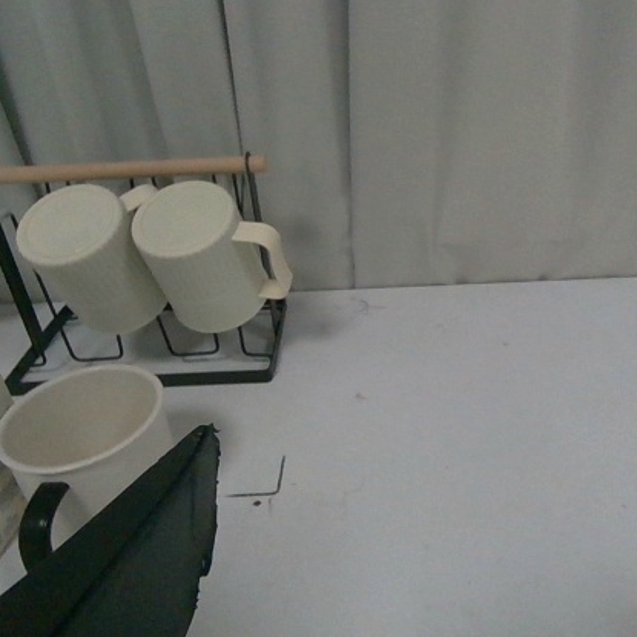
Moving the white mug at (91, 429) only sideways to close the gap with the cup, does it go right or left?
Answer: right
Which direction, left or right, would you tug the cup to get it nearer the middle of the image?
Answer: right
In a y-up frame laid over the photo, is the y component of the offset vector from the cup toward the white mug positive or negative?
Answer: negative
